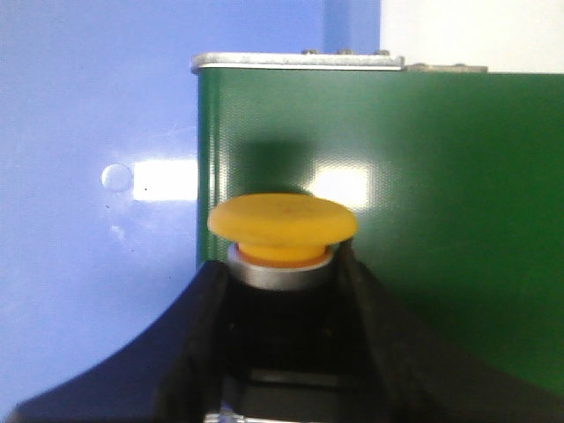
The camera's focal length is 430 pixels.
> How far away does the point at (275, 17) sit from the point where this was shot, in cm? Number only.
23
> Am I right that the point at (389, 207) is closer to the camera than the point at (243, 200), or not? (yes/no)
no
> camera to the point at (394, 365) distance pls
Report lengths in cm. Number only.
7
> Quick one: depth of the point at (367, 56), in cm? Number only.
16
